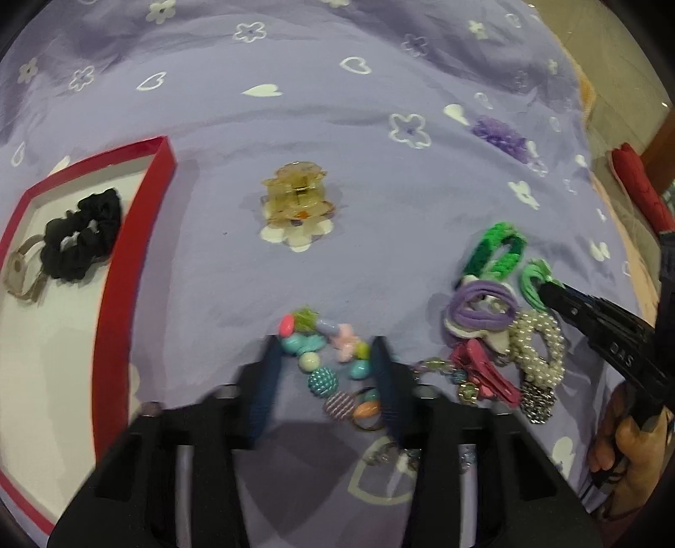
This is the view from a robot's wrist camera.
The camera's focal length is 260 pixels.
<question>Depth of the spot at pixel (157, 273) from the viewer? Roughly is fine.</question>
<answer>about 0.13 meters</answer>
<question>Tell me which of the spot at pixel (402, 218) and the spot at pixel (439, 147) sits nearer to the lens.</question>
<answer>the spot at pixel (402, 218)</answer>
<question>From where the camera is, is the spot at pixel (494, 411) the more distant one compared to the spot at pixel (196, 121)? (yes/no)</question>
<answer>no</answer>
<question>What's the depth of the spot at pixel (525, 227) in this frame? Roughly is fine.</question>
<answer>about 0.18 meters</answer>
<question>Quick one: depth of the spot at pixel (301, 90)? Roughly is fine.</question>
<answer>about 0.20 meters</answer>
